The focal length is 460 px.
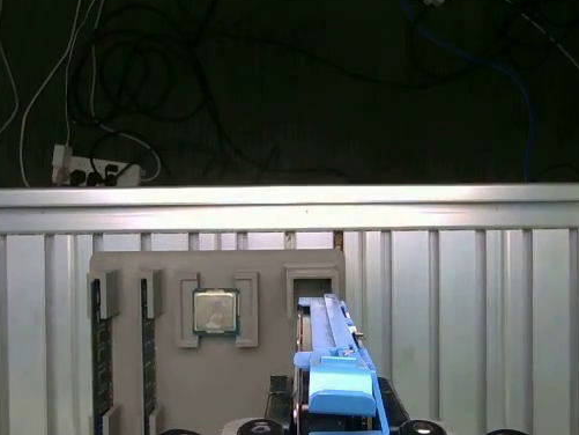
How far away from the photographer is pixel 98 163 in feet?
4.036

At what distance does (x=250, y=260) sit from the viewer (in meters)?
0.372

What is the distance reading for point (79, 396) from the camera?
1.259ft

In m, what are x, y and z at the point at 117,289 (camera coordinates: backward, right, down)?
(-0.371, -0.138, 0.058)

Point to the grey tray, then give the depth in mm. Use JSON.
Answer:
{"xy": [214, 389], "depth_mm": 373}

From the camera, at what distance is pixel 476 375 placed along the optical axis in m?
0.376

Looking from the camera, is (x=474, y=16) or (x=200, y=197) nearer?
(x=200, y=197)

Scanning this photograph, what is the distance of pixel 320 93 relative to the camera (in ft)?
3.998

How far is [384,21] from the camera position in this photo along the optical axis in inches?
47.73

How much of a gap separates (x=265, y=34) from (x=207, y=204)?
3.168 ft

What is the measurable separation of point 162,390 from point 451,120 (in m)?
1.073

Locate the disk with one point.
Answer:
(328,341)

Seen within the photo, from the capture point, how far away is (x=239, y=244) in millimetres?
381

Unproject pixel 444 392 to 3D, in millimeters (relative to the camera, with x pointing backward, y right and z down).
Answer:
(-377, 130, 147)

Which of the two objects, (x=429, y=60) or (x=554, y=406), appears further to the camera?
(x=429, y=60)

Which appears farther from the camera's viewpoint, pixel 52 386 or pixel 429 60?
pixel 429 60

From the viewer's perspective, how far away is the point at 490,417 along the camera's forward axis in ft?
1.232

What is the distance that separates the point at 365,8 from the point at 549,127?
1.942 ft

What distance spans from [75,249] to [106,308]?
6.5cm
